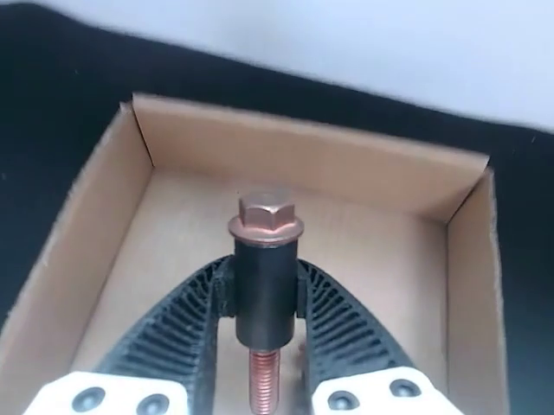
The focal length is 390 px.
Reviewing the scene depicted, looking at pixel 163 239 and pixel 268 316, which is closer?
pixel 268 316

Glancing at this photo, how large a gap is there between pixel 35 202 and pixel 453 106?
238 millimetres

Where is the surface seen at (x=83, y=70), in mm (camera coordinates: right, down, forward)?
(-121, -83, 251)

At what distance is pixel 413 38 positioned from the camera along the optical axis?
8.17 inches

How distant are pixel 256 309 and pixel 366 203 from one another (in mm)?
105

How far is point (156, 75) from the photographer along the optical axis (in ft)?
0.814

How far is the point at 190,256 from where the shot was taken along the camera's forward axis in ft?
0.611

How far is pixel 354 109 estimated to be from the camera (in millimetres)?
236

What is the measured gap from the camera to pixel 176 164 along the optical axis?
209mm

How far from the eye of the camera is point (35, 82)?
24.6 centimetres

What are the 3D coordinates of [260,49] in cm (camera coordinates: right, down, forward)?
(-0.9, -9.4, 24.3)

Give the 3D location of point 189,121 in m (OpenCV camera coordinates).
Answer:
(-0.039, -0.037, 0.180)

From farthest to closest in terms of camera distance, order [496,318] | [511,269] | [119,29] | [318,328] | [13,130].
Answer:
[119,29] → [13,130] → [511,269] → [496,318] → [318,328]

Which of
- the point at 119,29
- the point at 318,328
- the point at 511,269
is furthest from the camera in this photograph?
the point at 119,29

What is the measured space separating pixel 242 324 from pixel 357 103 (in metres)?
0.165

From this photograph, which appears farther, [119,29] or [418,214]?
[119,29]

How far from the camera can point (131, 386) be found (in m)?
0.074

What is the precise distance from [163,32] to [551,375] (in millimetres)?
278

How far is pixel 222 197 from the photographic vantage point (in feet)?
0.665

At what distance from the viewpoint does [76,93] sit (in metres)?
0.240

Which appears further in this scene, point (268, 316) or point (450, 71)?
point (450, 71)

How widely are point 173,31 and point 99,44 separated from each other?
2.08 inches

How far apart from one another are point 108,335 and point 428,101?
0.213 meters
